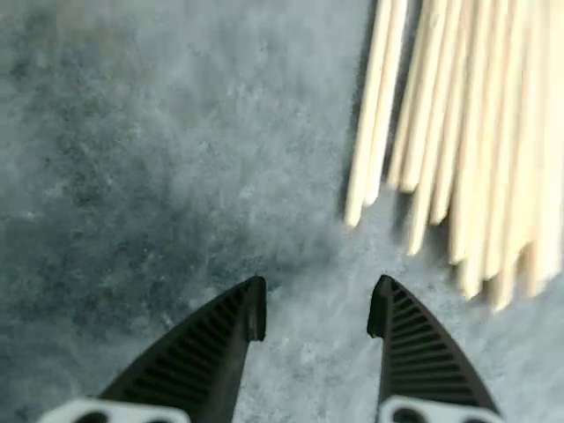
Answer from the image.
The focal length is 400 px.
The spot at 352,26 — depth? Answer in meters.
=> 0.156 m
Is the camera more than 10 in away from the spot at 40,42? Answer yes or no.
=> no
